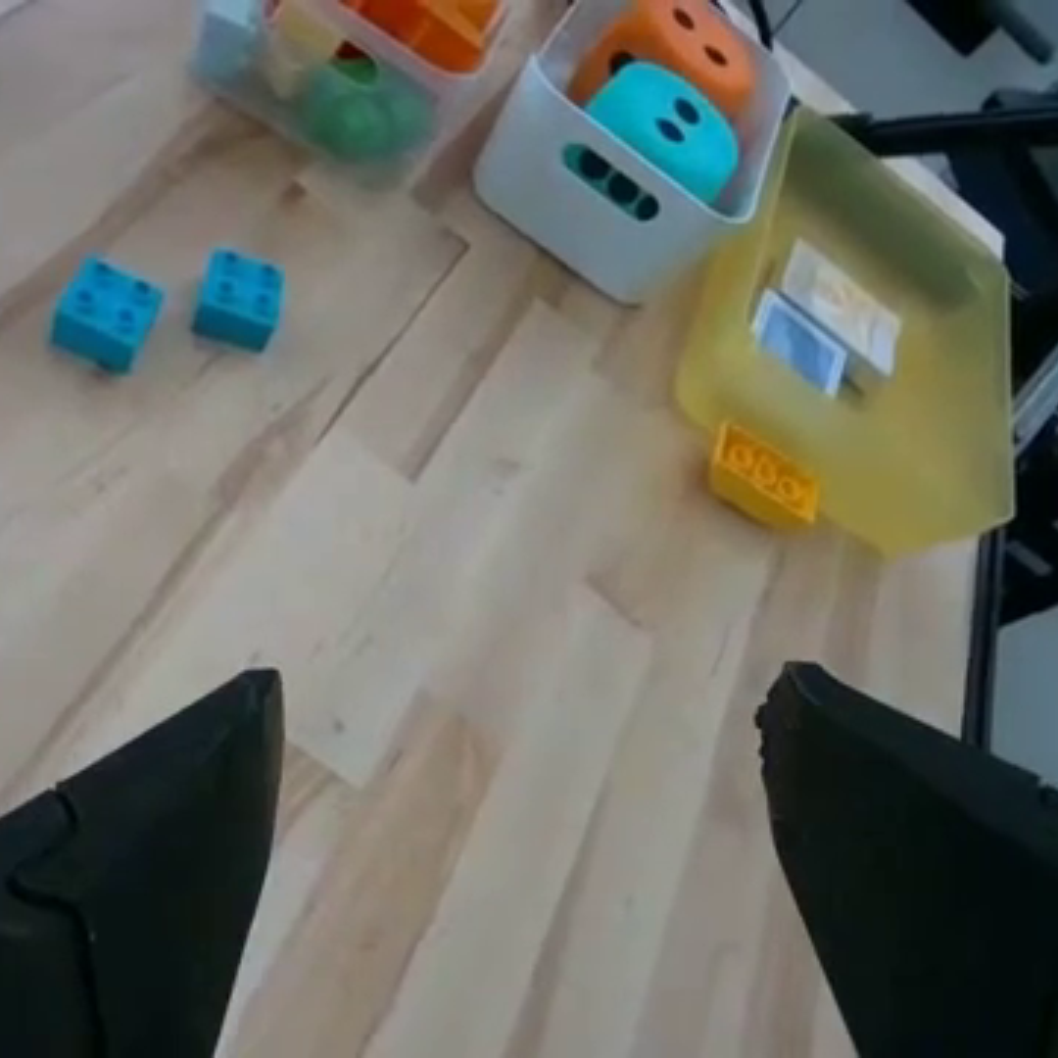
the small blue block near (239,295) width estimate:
3.3 cm.
